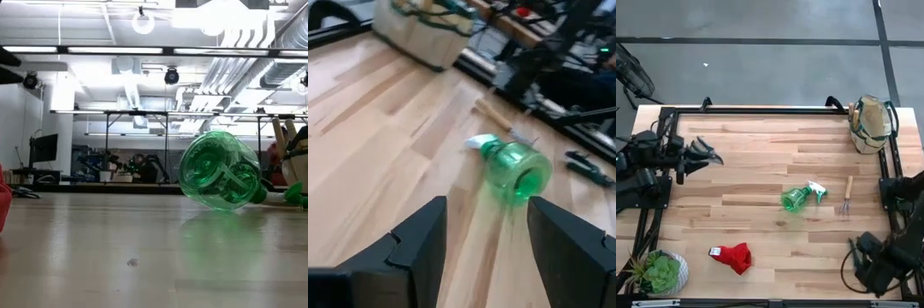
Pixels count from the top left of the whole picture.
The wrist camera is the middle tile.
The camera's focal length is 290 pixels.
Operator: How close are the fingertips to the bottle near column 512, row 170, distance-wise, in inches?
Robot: Approx. 11.7 in
